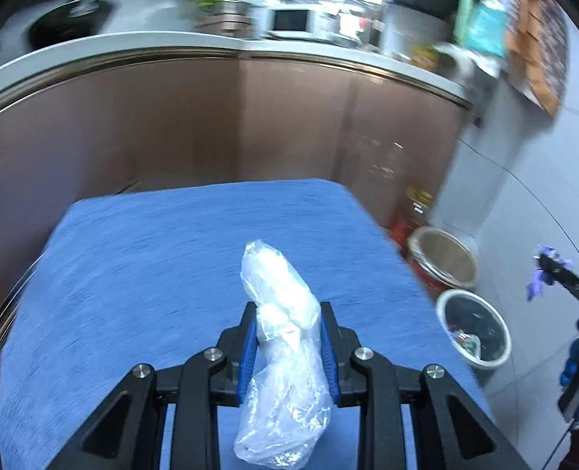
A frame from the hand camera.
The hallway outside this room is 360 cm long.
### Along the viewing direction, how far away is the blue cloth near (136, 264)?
About 27cm.

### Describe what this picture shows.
A black and blue gripper is at a crumpled clear plastic bag over a blue surface, with round bins on the floor and a curved counter behind, while another gripper at the right is near a small purple wad.

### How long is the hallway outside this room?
360 cm

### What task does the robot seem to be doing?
The gripper seems to be picking up or moving a crumpled clear plastic bag.

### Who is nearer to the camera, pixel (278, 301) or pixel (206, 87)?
Going with pixel (278, 301).

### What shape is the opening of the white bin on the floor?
Round

